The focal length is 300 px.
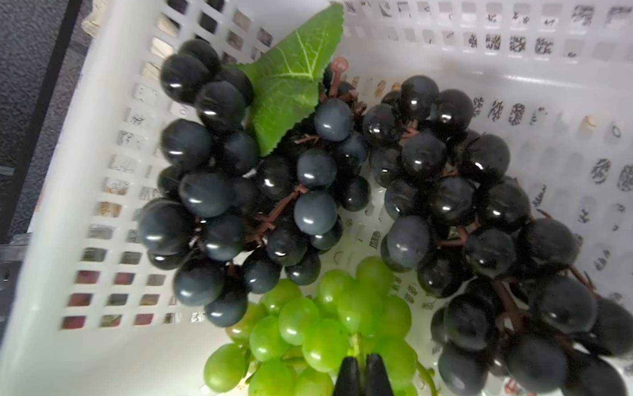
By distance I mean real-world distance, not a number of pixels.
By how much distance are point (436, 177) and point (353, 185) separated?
0.144ft

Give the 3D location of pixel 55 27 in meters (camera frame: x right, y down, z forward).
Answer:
(-0.355, -0.219, 0.471)

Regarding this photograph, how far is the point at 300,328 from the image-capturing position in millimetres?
113

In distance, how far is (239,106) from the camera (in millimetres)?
127

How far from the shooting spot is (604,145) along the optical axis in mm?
111

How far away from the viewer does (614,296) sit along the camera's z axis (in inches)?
4.02

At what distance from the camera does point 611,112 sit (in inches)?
4.35

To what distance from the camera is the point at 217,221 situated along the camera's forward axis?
0.124 metres

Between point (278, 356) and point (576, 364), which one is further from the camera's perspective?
point (278, 356)

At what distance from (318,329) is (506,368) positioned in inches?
2.66

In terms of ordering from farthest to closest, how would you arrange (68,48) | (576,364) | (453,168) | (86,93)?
(68,48)
(86,93)
(453,168)
(576,364)

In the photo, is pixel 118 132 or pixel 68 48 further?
pixel 68 48

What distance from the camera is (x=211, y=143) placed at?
125mm

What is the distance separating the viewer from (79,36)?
491mm

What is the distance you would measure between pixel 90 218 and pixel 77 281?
0.028 metres

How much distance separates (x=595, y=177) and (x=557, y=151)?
18mm

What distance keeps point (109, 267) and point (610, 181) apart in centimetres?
22.6

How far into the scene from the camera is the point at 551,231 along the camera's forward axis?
8.9 cm

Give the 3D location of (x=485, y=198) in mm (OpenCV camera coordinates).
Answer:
(60, 0, 99)

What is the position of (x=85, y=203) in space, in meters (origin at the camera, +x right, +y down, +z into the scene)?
(-0.099, 0.002, 0.146)

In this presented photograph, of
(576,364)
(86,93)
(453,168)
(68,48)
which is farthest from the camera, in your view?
(68,48)

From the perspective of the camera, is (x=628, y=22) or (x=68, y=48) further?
(x=68, y=48)
